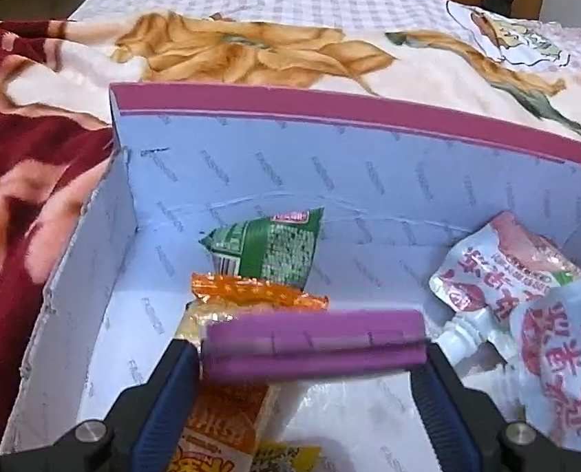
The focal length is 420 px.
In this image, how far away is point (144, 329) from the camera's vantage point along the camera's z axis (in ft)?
0.605

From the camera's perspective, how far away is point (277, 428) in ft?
0.514

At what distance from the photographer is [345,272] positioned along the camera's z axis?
221mm

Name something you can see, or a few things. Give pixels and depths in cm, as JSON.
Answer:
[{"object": "purple bar", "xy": [317, 345], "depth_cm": 9.5}, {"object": "snack box", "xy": [375, 176], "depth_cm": 20.9}]

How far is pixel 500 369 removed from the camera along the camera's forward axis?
18.0cm

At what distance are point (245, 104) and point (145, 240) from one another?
97 millimetres

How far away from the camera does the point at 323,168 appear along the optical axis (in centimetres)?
20.6

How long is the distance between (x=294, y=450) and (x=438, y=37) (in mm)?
643

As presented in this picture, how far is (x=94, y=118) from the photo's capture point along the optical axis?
13.41 inches

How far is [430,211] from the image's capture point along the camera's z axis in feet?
0.741

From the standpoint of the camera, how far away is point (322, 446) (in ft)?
0.502

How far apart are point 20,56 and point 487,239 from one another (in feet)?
1.555

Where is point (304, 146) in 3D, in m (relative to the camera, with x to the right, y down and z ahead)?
(0.007, -0.042, 0.197)

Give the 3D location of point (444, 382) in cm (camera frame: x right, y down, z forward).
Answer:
(3.6, 3.5, 9.0)

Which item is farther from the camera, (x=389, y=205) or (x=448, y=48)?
(x=448, y=48)

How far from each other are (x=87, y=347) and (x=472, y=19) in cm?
91.5

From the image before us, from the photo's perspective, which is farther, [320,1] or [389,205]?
[320,1]

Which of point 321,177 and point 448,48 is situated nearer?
point 321,177
